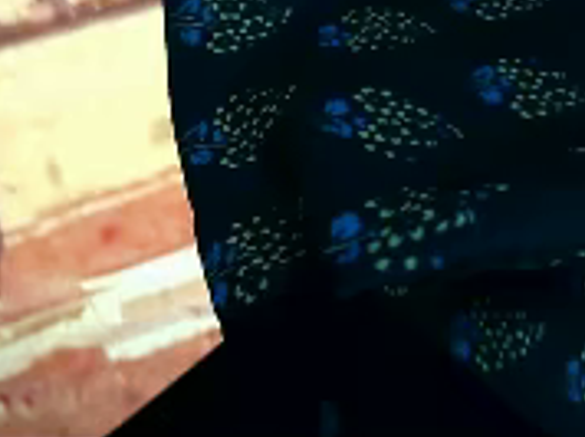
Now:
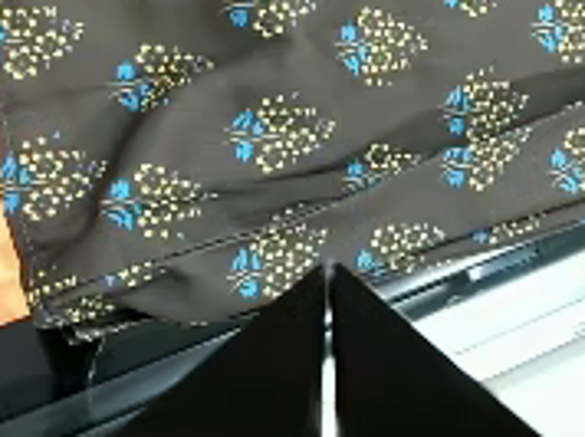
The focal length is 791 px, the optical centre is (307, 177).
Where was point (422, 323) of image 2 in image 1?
out of view
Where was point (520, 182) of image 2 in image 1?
out of view
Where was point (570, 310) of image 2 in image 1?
out of view
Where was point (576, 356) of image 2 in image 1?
out of view
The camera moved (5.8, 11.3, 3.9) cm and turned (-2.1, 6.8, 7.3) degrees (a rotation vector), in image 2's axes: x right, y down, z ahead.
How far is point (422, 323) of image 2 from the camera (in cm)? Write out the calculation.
Match in image 1: out of view, so can't triangulate
Depth by eye ≈ 31.7 cm
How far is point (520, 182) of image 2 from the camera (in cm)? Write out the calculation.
Match in image 1: out of view, so can't triangulate
Depth by eye ≈ 30.7 cm
